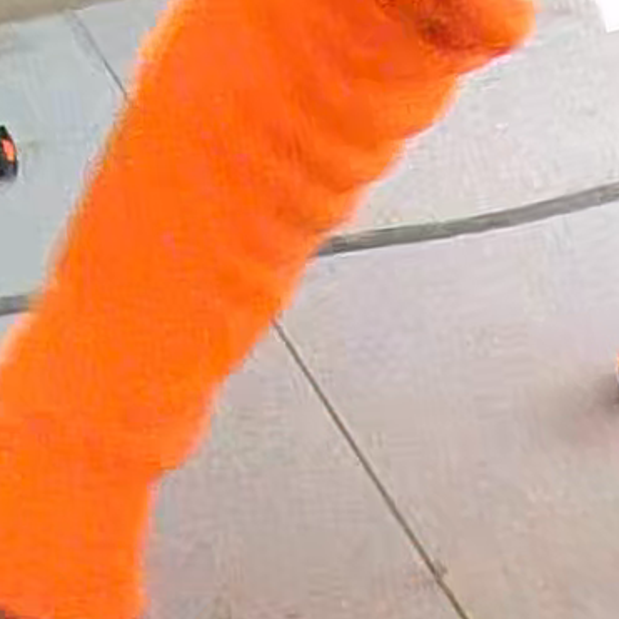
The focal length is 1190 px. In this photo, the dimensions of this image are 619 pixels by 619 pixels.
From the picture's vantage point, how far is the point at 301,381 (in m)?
0.667

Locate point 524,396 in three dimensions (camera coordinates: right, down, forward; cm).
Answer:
(11.9, 4.8, 67.6)

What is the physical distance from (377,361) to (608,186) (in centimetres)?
21.9

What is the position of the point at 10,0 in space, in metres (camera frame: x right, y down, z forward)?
(-0.291, -0.301, 1.137)

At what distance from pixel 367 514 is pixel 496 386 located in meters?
0.113

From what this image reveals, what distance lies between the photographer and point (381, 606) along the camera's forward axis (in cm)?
58.6

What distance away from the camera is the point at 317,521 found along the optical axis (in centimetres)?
61.0

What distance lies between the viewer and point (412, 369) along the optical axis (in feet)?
2.224

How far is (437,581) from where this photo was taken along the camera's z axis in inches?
23.75

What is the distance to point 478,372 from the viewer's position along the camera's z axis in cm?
68.0

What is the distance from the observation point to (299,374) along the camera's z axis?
0.667m

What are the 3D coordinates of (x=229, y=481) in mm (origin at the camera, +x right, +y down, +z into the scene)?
(-41, 87, 611)

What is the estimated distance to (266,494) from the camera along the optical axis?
2.011ft

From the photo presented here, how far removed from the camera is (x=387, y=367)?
67.9cm

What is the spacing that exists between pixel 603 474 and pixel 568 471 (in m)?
0.018
